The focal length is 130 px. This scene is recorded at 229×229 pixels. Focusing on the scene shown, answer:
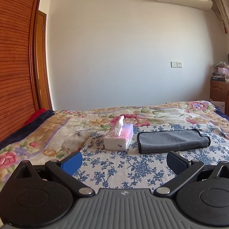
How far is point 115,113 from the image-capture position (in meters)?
1.001

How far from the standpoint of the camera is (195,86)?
1.631 m

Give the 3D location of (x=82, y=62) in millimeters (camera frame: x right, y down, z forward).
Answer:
(-459, -734, 1728)

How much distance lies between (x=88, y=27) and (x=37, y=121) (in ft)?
4.927

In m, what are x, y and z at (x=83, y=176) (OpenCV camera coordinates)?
(-0.096, 0.186, 0.356)

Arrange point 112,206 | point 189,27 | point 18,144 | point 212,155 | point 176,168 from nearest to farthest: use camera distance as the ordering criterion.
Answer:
point 112,206 < point 176,168 < point 212,155 < point 18,144 < point 189,27

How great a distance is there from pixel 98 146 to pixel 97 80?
4.607 feet

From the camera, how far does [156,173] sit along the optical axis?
0.339 meters

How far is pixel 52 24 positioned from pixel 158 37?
1629mm

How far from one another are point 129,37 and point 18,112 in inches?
61.81

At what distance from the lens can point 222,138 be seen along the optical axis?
0.446 meters

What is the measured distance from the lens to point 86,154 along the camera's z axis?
1.578ft

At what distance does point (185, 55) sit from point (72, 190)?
1988 mm

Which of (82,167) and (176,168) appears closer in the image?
(176,168)

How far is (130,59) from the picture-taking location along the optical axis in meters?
1.656

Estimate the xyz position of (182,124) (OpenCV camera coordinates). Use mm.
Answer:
(361, 53, 638)

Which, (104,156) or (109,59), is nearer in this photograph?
(104,156)

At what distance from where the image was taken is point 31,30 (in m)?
0.726

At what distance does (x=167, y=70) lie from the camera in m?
1.634

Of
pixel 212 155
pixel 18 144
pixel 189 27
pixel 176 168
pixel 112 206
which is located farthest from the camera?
pixel 189 27

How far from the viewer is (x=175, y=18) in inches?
53.76

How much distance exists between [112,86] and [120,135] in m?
1.390
